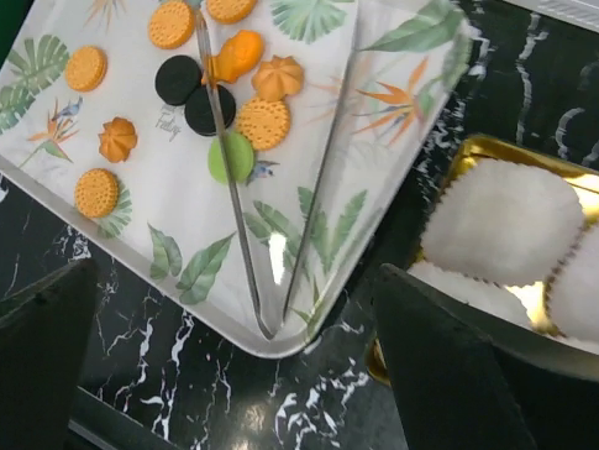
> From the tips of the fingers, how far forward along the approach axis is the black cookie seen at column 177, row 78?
approx. 29 centimetres
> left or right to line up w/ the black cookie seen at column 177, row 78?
left
